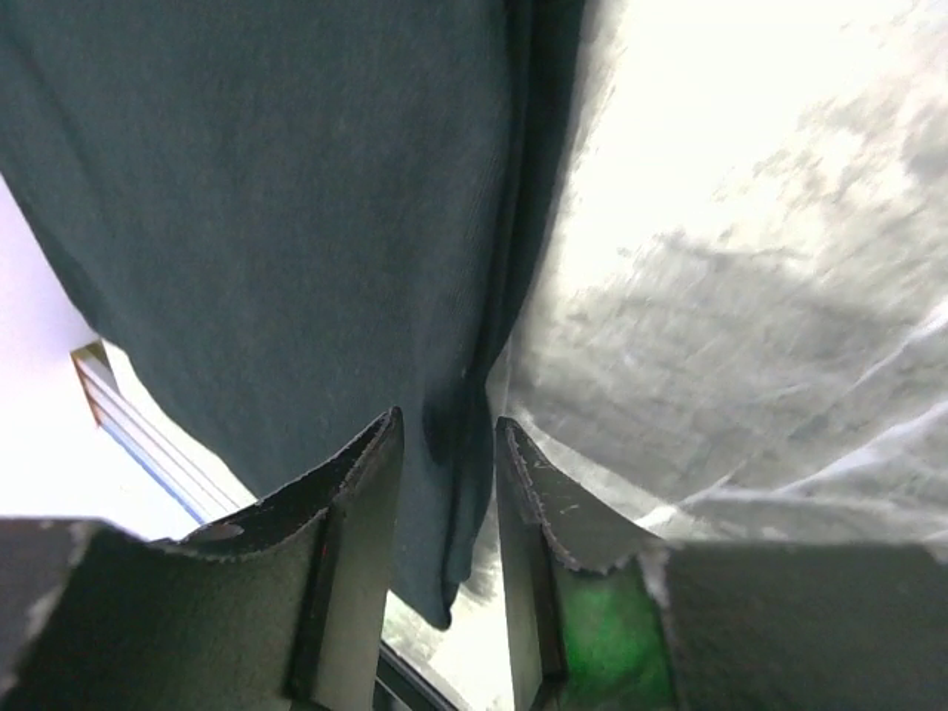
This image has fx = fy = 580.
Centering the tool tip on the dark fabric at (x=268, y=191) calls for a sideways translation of 53 mm left.
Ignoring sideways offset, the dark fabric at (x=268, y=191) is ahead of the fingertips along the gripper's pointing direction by 59 mm.
